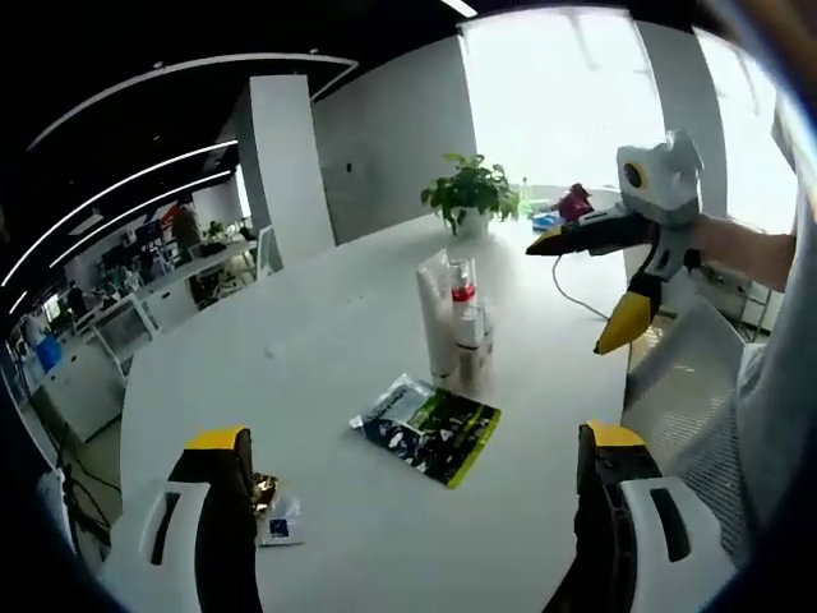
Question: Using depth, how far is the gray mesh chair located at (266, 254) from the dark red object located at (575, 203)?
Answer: approximately 197.0 centimetres

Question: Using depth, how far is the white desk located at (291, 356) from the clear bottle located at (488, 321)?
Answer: approximately 37.1 centimetres

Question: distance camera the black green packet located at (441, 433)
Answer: approximately 29.5 centimetres

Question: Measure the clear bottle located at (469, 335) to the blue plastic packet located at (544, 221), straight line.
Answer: approximately 97.7 centimetres

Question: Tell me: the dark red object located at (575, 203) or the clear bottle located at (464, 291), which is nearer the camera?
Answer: the clear bottle

